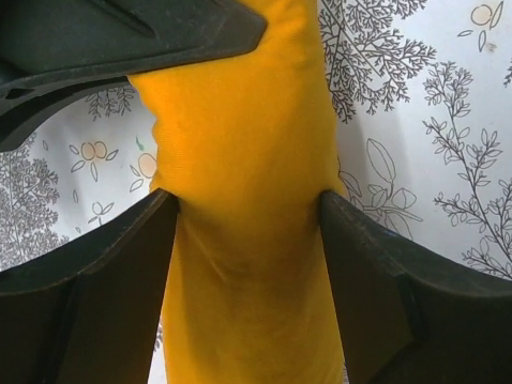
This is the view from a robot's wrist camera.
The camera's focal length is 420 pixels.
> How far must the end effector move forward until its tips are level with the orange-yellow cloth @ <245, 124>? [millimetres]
14 mm
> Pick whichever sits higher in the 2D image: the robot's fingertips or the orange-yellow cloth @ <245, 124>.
the orange-yellow cloth @ <245, 124>
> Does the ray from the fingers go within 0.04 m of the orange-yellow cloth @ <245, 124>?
yes
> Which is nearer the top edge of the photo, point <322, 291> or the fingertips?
the fingertips
